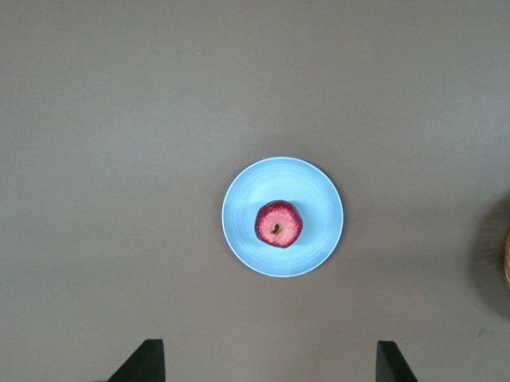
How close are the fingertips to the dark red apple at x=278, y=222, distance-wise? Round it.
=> Around 37 cm to the dark red apple at x=278, y=222.
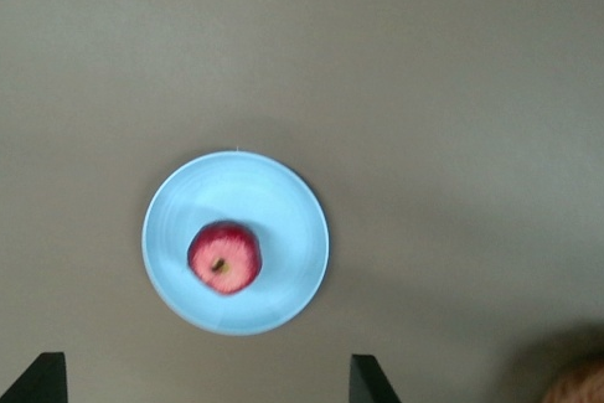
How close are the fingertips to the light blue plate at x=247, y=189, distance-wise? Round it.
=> Around 36 cm to the light blue plate.
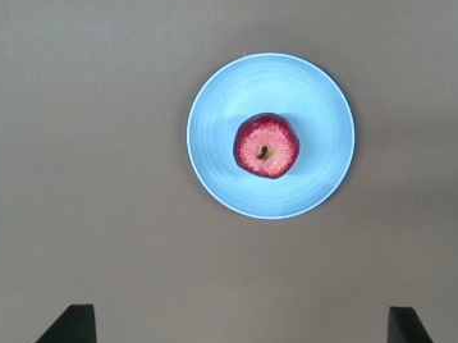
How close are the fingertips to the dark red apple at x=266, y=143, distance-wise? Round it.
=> Around 37 cm to the dark red apple at x=266, y=143.
